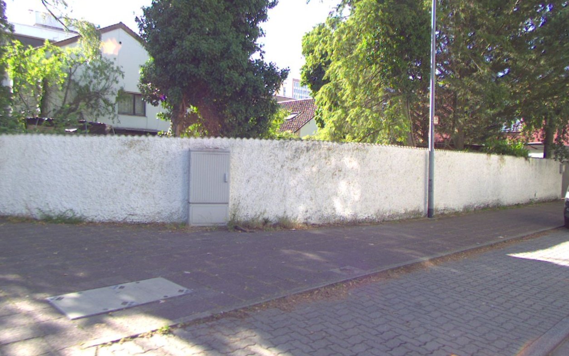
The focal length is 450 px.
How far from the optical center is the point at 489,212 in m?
13.6

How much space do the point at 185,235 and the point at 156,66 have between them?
3782mm

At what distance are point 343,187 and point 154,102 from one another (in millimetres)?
4554

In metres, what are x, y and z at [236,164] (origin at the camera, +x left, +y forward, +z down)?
(0.94, 8.81, -0.26)

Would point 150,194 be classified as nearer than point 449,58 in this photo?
Yes

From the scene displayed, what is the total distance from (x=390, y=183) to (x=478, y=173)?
5.02m

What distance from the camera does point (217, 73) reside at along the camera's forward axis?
8.54 meters

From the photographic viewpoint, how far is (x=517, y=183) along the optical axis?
17027 millimetres

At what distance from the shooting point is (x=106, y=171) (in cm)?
825

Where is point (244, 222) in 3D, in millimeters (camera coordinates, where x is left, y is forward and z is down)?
(792, 8786, 839)

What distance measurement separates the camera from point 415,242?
796cm

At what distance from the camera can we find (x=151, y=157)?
8.35m

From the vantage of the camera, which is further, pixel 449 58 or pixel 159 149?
pixel 449 58

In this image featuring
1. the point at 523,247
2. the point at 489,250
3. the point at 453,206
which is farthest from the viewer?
the point at 453,206

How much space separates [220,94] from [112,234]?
12.2 ft

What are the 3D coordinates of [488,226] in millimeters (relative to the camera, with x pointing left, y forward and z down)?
(-4582, 10778, 1048)

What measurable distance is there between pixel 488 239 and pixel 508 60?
1058cm

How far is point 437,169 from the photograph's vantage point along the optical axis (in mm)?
12538

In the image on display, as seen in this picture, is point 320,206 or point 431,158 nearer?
point 320,206

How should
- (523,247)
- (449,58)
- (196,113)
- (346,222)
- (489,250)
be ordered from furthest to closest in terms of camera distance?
(449,58) → (196,113) → (346,222) → (523,247) → (489,250)

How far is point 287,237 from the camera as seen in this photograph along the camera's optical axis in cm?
764

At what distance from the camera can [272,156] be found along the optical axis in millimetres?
9070

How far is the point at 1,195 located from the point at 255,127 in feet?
17.0
